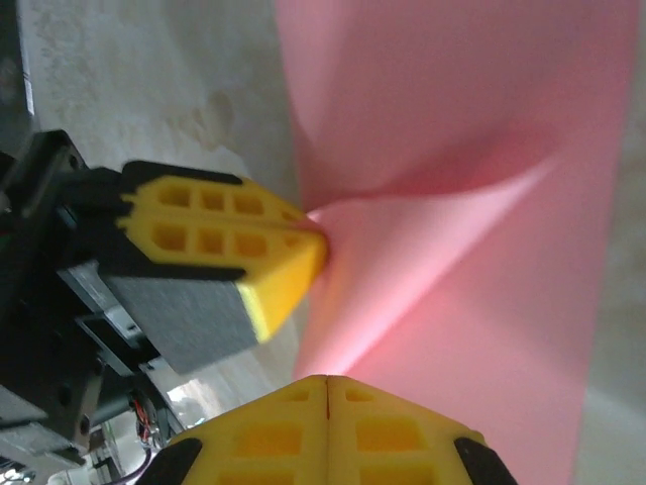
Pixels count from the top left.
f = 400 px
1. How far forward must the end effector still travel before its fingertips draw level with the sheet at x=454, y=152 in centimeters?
3.1 cm.
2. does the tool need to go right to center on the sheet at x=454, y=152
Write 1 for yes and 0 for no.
1
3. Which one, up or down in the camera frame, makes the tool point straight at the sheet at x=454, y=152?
Up.
